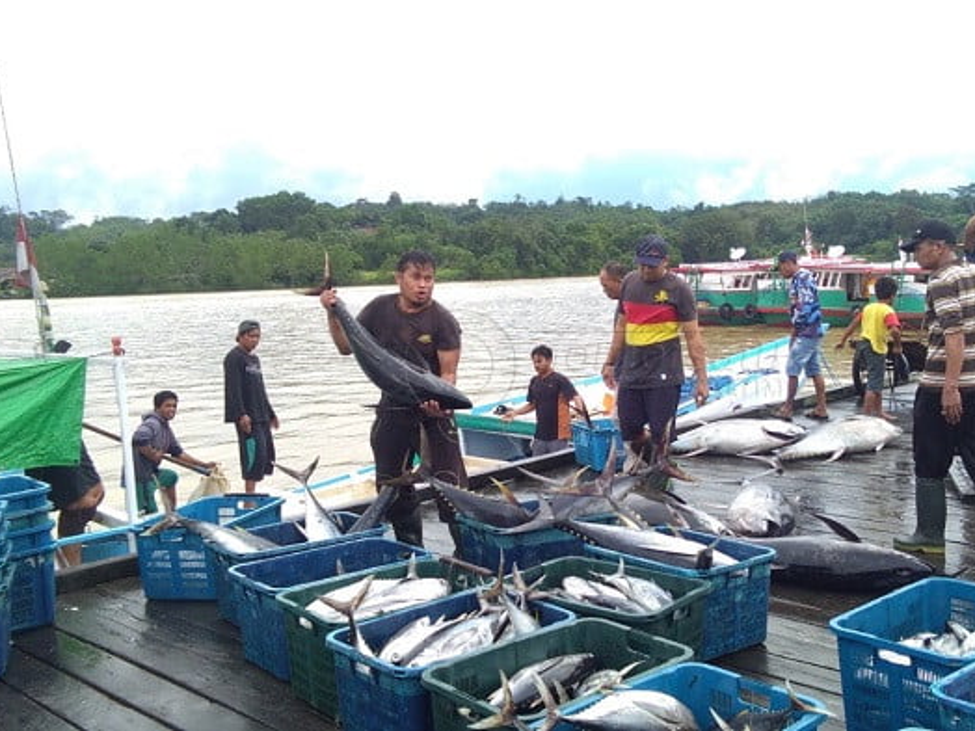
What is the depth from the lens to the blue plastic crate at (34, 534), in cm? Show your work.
Edges: (8, 538), (53, 529)
True size across the view ≈ 21.1 cm
Size in pixels = sqrt((53 - 8)^2 + (538 - 529)^2) = 46 px
Focal length ≈ 940 px
Depth = focal length * true size / size in pixels = 940 * 21.1 / 46 = 431.2 cm
